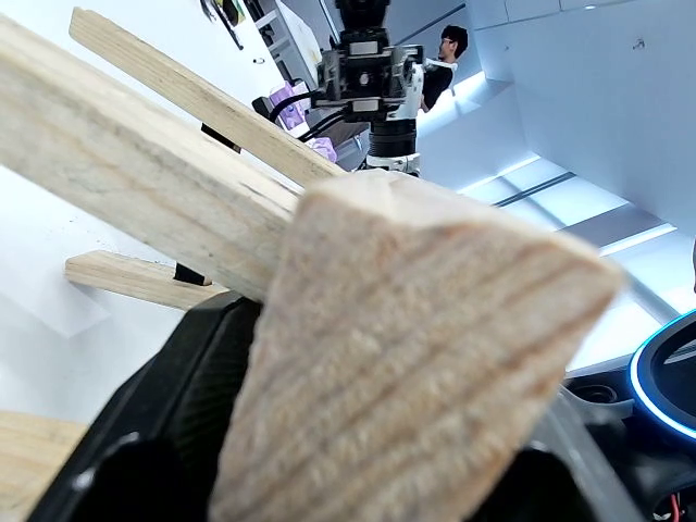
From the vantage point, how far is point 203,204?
62 mm

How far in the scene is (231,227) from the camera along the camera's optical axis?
0.06 meters

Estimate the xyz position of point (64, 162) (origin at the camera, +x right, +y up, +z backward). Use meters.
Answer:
(-0.054, 0.022, -0.063)

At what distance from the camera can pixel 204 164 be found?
62 millimetres

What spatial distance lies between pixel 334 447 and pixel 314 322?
2.0 cm

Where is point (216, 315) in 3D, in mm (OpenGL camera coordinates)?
(-26, -7, -65)

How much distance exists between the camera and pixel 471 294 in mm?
51

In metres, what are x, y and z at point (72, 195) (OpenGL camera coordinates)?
(-0.054, 0.016, -0.065)

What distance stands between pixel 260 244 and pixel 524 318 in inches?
1.87

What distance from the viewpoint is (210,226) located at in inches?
2.49

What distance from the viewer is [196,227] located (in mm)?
64

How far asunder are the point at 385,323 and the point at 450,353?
0.036ft

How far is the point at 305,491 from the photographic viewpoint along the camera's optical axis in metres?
0.05

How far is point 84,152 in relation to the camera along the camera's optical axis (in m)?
0.06

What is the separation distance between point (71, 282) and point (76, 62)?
0.25 m

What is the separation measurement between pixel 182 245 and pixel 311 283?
1.17 inches

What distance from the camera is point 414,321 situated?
2.03 inches

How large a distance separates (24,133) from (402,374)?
84 mm
